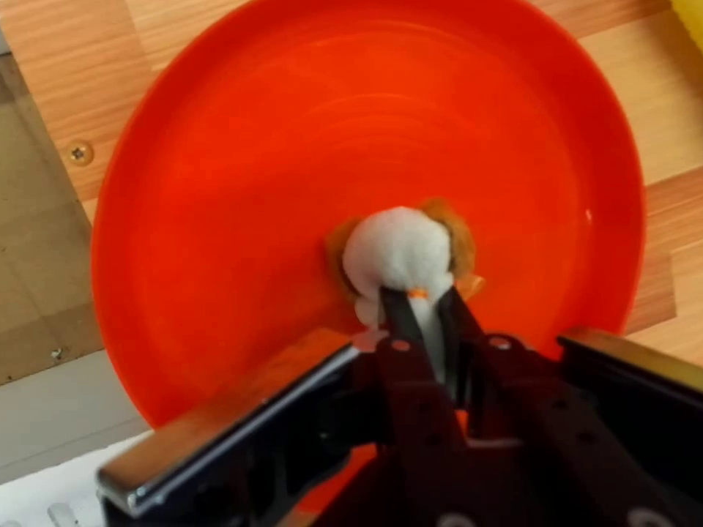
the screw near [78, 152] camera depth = 176 millimeters
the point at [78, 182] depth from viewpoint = 181 millimeters
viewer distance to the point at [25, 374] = 307 millimeters
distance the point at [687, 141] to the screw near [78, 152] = 221 millimeters
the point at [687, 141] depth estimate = 209 millimeters
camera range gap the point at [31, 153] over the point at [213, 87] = 86 millimeters
